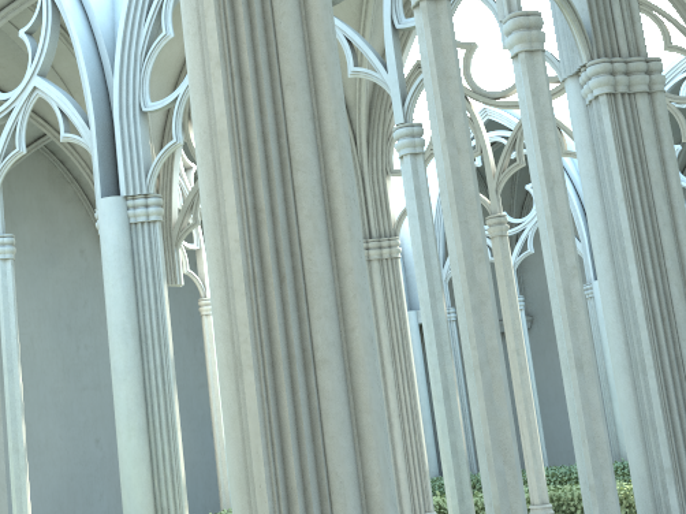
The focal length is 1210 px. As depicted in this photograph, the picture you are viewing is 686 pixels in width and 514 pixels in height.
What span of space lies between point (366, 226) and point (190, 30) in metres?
10.2

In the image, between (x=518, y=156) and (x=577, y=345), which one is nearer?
(x=577, y=345)

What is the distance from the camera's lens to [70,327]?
21689mm

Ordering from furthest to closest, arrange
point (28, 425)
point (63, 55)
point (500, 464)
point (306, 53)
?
point (28, 425), point (63, 55), point (500, 464), point (306, 53)

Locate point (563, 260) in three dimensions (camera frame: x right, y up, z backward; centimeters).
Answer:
(126, -2, -716)

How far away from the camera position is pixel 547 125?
729cm

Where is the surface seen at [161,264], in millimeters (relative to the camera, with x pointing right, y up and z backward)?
(-1635, -69, -10861)

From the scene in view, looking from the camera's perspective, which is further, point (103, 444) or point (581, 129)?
point (103, 444)

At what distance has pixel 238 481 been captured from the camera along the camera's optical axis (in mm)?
4548

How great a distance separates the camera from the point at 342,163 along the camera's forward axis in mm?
4538

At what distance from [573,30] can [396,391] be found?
22.6 feet

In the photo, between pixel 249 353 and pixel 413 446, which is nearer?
pixel 249 353

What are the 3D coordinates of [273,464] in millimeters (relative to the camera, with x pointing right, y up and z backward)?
(-244, -723, -4268)

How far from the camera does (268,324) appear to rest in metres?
4.37

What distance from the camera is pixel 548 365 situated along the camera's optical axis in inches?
1069

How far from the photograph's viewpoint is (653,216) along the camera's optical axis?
850cm

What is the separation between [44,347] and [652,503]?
47.8ft

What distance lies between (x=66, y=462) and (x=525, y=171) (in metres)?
12.0

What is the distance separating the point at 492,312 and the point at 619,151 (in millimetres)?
2925

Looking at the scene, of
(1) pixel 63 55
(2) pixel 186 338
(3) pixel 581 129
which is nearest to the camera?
(3) pixel 581 129

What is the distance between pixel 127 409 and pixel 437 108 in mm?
5395

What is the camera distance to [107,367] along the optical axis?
22.4m

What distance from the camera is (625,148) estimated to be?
28.0 ft
